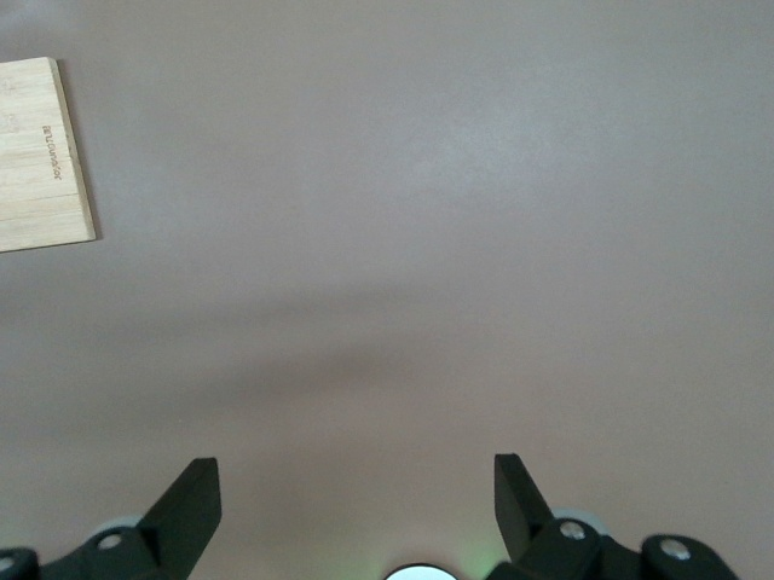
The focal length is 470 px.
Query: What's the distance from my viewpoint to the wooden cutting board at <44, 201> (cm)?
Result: That's 63.0 cm.
